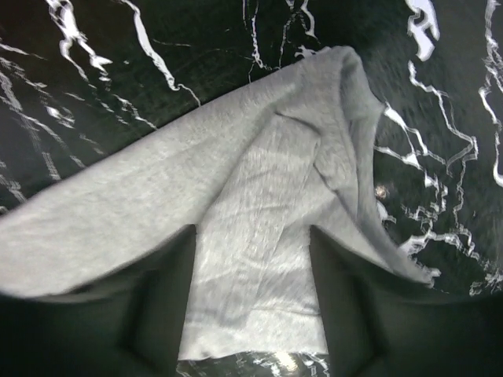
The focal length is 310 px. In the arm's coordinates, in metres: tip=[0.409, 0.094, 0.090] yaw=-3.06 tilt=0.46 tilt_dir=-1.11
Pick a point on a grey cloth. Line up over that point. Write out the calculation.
Grey cloth: pixel (268, 161)
Spot straight below the gripper: (268, 182)
Gap right in the picture ≈ -0.001 m
Gap up in the picture ≈ 0.014 m
Picture right, in the arm's axes = (cos(yaw), sin(yaw)) = (cos(-3.06), sin(-3.06)) = (-0.997, -0.082)
Picture up, in the arm's axes = (-sin(yaw), cos(yaw)) = (0.082, -0.997)
Move = gap right × picture right + gap up × picture up = -0.001 × (-0.997, -0.082) + 0.014 × (0.082, -0.997) = (0.002, -0.014) m
Goal = tip + move = (0.409, 0.094) + (0.002, -0.014) = (0.411, 0.080) m
Distance to move = √(0.002² + (-0.014)²) = 0.014 m
Already lined up (within 0.02 m)? 0.014 < 0.02, so yes
